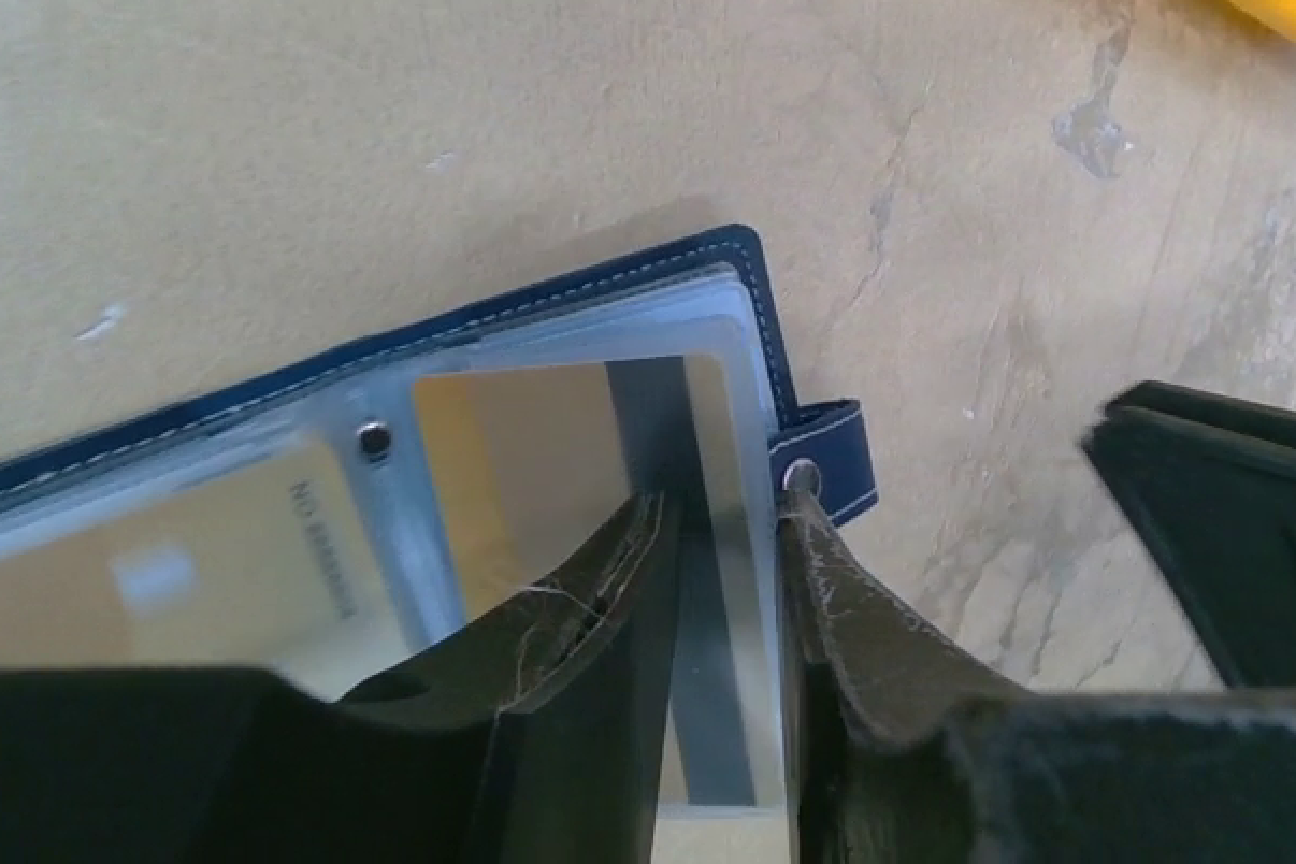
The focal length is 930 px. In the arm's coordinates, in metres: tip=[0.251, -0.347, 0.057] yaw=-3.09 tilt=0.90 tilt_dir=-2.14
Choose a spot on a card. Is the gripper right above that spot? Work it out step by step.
Card: pixel (553, 439)
Spot straight below the gripper: (600, 457)
Gap right in the picture: about -0.015 m
Gap up in the picture: about 0.008 m
Picture right, in the arm's axes = (cos(yaw), sin(yaw)) = (cos(-3.09), sin(-3.09)) = (-0.999, -0.052)
Picture up, in the arm's axes = (-sin(yaw), cos(yaw)) = (0.052, -0.999)
Move = gap right * picture right + gap up * picture up = -0.015 * (-0.999, -0.052) + 0.008 * (0.052, -0.999) = (0.015, -0.007) m
Target = tip + move = (0.251, -0.347) + (0.015, -0.007) = (0.266, -0.354) m
Distance to move = sqrt(0.015^2 + (-0.007)^2) = 0.017 m
Lined up (within 0.02 m)? 0.017 < 0.02, so yes
